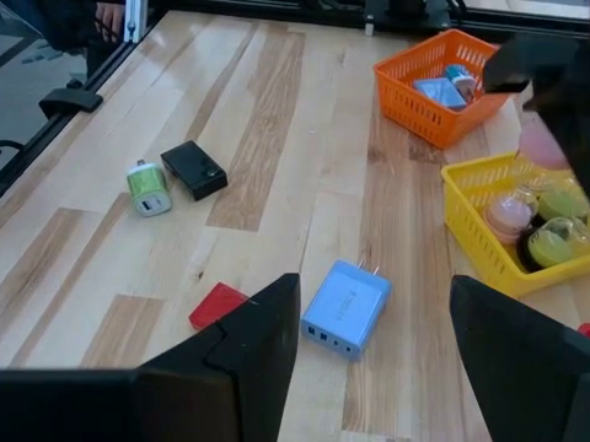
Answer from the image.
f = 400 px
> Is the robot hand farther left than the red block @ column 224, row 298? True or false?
False.
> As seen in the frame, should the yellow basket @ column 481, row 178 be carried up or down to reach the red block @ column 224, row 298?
Down.
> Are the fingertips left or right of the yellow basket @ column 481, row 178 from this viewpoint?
Left.
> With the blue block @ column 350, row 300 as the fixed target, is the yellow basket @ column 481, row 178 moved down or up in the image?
Down.
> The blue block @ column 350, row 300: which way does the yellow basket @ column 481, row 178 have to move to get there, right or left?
Left.
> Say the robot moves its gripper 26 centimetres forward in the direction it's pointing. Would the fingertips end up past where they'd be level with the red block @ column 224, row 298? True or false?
True.
